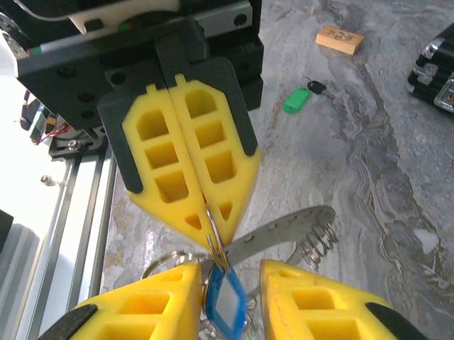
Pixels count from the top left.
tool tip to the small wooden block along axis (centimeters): 36.6
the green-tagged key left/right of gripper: right
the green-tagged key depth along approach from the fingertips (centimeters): 28.9
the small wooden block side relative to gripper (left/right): right
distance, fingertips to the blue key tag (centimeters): 1.4
